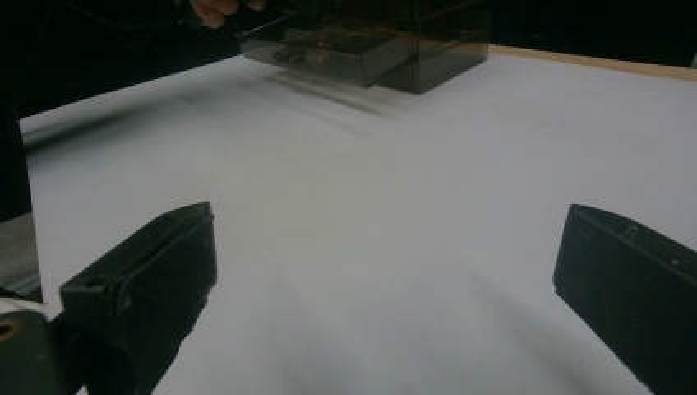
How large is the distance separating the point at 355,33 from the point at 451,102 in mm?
140

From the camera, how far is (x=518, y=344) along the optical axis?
147mm

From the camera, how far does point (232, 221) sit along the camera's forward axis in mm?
238

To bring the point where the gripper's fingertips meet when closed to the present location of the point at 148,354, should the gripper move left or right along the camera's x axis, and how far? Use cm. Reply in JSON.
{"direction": "left", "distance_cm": 4.5}

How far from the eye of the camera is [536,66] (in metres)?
0.39

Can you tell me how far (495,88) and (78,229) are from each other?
15.02 inches

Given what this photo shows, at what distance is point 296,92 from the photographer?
16.37 inches

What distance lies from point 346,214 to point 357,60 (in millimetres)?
148

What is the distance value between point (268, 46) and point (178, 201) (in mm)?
221

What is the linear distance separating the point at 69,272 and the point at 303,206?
0.15 meters

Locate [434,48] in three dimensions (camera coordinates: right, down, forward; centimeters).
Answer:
(8.6, -14.7, 35.4)

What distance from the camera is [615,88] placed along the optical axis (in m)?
0.33

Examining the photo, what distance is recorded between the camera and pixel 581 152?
25.2 cm

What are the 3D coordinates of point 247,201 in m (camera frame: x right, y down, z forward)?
(-0.071, 0.003, 0.254)

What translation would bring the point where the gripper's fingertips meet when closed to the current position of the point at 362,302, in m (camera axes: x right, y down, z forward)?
(-0.002, 0.045, 0.062)

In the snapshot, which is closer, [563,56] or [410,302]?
[410,302]

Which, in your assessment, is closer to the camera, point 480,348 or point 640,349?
point 640,349

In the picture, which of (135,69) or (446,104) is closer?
(446,104)

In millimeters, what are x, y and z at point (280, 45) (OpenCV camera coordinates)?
(-72, -162, 380)

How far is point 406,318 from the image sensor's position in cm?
16.3

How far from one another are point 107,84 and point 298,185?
1.461ft

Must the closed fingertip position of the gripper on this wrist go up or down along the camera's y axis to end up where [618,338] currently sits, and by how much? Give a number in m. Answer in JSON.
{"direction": "down", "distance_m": 0.022}

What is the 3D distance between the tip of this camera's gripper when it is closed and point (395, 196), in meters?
0.13

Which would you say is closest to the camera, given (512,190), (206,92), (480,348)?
(480,348)

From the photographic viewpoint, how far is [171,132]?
368 millimetres

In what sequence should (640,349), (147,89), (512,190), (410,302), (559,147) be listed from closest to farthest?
(640,349), (410,302), (512,190), (559,147), (147,89)

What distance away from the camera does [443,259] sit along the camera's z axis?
0.19m
